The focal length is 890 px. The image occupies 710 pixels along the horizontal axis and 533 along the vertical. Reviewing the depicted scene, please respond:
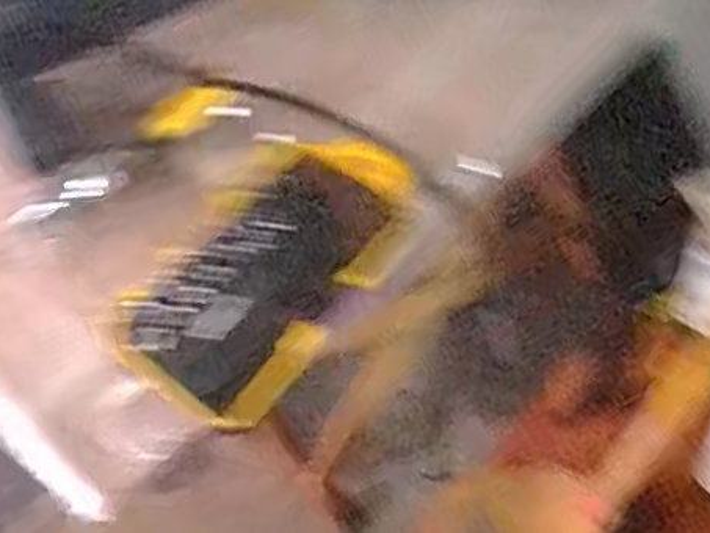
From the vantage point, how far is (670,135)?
1155 millimetres

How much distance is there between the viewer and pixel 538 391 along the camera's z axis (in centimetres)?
127.5

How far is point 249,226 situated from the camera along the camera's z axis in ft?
1.880

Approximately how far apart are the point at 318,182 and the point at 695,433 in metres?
0.625

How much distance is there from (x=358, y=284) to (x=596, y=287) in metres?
0.744

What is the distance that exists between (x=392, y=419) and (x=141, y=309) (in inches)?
31.05

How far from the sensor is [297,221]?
57.7cm

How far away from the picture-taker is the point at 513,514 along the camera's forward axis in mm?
1265

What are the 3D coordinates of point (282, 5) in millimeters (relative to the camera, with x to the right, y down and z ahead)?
(-56, -202, 690)

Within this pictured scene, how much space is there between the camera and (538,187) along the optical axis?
1217 mm

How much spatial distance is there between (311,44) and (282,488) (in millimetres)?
755

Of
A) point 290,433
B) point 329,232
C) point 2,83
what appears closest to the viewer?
point 329,232

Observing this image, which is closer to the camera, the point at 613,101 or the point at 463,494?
the point at 613,101

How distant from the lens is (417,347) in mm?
1258

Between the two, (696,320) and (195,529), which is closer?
(696,320)

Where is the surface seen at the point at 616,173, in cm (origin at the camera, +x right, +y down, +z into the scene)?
(35.3, -12.6, 119.3)

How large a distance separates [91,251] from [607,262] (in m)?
0.825

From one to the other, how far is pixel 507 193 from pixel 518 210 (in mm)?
34

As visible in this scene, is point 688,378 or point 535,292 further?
point 535,292

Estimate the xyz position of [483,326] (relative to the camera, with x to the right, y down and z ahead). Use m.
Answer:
(0.184, 0.086, 1.269)

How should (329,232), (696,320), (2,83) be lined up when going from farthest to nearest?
(696,320) > (2,83) > (329,232)

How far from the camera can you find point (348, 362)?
4.060ft

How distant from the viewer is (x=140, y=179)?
61.6 centimetres
